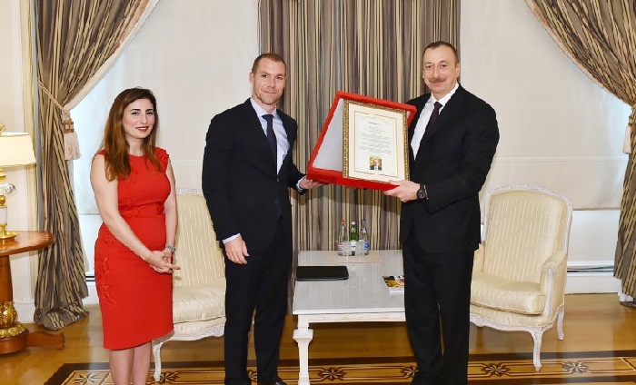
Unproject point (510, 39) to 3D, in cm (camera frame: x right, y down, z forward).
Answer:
(157, -125, 523)

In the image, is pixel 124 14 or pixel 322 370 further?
pixel 124 14

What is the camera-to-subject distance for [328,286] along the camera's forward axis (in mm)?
3994

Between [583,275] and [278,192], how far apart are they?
3.42 m

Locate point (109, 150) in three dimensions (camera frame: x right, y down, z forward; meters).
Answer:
(-0.96, -0.19, 2.93)

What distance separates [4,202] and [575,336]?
401 cm

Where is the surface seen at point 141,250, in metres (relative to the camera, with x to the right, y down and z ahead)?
(-0.82, 0.27, 2.95)

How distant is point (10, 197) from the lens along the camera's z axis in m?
4.83

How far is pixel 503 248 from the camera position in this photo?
15.3 feet

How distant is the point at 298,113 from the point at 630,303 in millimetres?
3100

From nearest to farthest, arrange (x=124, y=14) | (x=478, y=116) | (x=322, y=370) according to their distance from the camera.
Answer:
(x=478, y=116)
(x=322, y=370)
(x=124, y=14)

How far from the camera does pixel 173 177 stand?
3203mm

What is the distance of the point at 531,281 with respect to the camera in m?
4.52

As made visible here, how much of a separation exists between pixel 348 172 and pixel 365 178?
90 mm

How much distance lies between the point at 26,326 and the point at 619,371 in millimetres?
4156

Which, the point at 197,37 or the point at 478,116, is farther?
the point at 197,37

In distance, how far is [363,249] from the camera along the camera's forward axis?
483 cm

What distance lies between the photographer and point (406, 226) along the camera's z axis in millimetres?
3326

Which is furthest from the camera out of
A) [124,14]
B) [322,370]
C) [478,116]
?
[124,14]

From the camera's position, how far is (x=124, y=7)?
486 centimetres

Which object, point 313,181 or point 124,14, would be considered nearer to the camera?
point 313,181

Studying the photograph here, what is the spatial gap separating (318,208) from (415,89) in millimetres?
1212

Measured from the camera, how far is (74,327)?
15.8 ft
